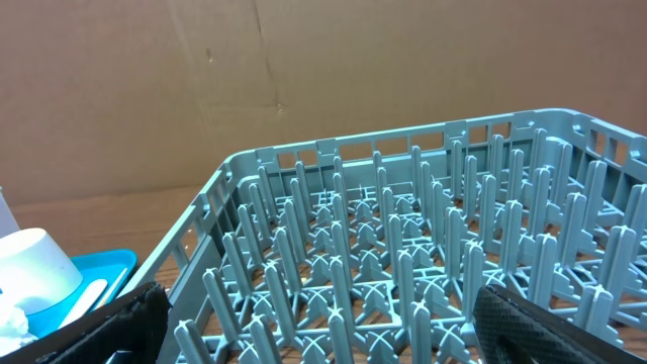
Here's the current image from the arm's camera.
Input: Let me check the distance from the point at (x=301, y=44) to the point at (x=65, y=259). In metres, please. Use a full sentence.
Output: Measured in 3D, the distance from the point at (x=301, y=44) to the point at (x=65, y=259) is 0.455 meters.
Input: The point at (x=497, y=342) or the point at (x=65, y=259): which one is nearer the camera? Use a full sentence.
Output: Between the point at (x=497, y=342) and the point at (x=65, y=259), the one closer to the camera is the point at (x=497, y=342).
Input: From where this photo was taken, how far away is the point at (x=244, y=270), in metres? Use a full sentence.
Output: Along the camera's viewing axis, the point at (x=244, y=270) is 0.340 meters out.
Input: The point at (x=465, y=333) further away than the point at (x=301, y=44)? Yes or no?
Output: No.
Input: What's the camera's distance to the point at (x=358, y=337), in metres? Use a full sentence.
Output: From where the picture was taken, the point at (x=358, y=337) is about 0.271 meters away.
